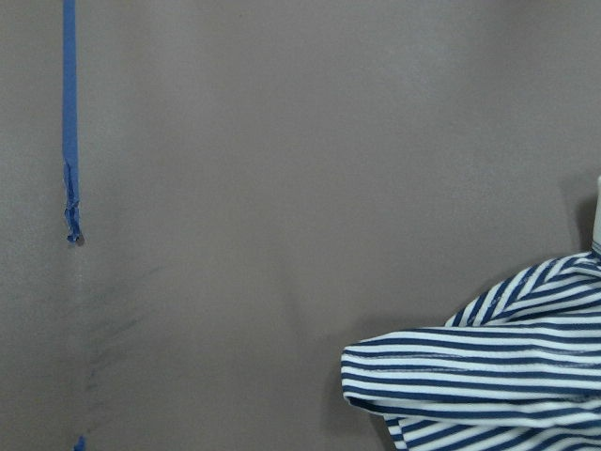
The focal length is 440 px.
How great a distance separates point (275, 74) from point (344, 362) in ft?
0.60

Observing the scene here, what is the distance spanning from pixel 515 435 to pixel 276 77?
23.7 centimetres

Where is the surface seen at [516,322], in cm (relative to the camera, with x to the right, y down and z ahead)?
(10.4, 4.6, 21.0)

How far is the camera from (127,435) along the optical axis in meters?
0.22

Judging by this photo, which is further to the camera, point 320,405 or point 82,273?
point 82,273

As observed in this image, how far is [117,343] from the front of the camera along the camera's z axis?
0.23 meters

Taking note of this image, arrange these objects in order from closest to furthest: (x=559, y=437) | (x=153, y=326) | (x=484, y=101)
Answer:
(x=559, y=437), (x=153, y=326), (x=484, y=101)

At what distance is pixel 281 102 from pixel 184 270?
0.391 feet

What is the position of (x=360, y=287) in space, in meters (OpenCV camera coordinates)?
(0.031, 0.032, 0.232)

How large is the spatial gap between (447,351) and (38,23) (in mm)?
350

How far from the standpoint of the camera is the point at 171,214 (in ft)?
0.84

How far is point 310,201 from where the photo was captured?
251 millimetres

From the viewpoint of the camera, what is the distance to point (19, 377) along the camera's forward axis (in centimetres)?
23.4

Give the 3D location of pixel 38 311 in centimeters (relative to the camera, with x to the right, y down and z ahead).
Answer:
(-14.7, 4.7, 24.5)

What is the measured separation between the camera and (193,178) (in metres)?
0.26

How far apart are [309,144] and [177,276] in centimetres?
10.9

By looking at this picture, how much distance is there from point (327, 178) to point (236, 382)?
0.401ft

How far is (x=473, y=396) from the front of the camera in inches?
7.61

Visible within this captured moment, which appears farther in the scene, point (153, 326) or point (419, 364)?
point (153, 326)

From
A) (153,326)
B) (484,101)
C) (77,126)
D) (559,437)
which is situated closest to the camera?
(559,437)

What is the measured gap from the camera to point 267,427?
21.4 centimetres

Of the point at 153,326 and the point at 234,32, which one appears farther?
the point at 234,32

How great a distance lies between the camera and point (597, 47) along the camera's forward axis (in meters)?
0.27
